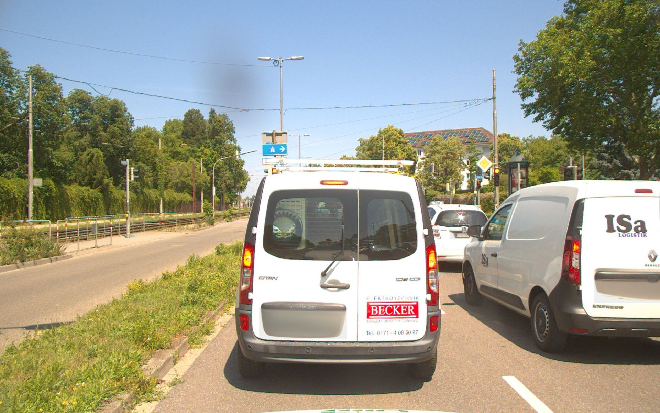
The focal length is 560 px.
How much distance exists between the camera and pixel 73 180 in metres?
54.7

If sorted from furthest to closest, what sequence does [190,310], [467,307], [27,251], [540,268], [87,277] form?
[27,251] → [87,277] → [467,307] → [190,310] → [540,268]

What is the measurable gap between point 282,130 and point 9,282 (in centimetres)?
1829

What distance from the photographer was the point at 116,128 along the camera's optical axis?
2596 inches

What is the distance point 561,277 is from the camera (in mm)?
5608

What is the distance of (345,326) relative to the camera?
171 inches

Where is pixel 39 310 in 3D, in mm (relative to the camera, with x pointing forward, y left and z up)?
(8358, 4459, -1534)

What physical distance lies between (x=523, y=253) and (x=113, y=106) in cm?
6682

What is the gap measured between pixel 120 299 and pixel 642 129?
131 ft

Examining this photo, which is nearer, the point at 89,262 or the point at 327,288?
the point at 327,288

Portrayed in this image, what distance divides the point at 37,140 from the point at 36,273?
114 feet

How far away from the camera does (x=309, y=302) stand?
441cm

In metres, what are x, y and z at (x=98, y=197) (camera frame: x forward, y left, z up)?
(54.55, 23.32, 0.55)

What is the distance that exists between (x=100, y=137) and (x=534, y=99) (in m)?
50.4

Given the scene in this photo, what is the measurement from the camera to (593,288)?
5.43m

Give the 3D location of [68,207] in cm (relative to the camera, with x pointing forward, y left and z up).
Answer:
(4803, 2310, -31)

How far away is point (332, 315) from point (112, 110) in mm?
67852

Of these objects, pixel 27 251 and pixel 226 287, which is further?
pixel 27 251

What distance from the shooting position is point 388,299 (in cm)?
440

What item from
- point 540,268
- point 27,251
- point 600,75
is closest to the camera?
point 540,268

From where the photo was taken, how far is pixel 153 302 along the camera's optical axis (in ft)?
24.4

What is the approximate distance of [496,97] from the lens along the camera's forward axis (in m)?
40.6

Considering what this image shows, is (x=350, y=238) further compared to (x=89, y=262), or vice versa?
(x=89, y=262)
